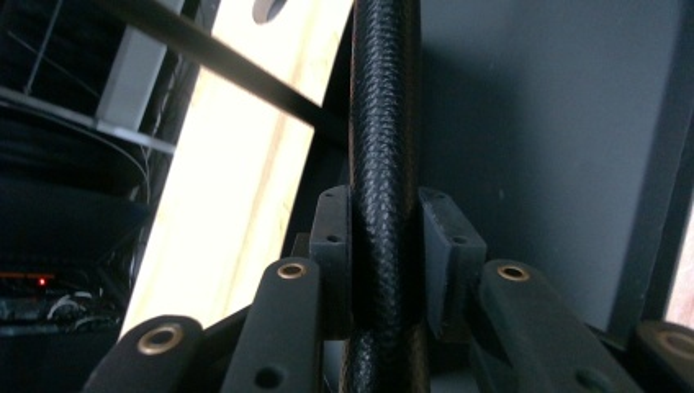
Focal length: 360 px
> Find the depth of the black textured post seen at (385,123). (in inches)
Approximately 3.9 in
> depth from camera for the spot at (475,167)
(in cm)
Approximately 17.4 cm
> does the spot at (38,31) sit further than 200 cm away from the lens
No
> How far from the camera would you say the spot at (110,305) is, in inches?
Approximately 55.7 in
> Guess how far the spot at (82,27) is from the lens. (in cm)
Approximately 127.0 cm
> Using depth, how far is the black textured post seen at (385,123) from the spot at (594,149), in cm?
Approximately 9.9 cm
